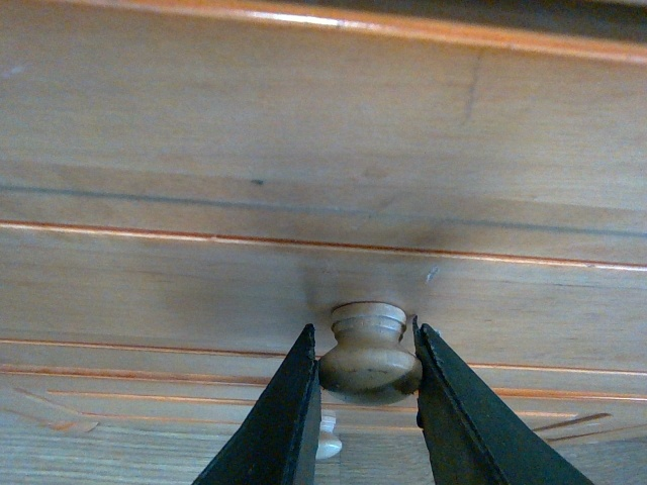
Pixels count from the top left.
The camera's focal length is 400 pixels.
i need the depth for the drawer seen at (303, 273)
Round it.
8 cm.

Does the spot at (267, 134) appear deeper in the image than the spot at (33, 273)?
No.

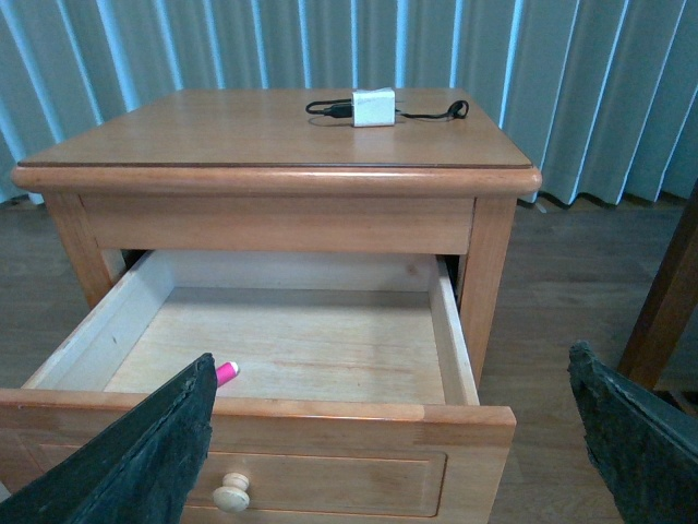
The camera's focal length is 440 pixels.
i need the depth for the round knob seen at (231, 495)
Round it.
28 cm.

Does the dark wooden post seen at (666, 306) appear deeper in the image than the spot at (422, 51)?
No.

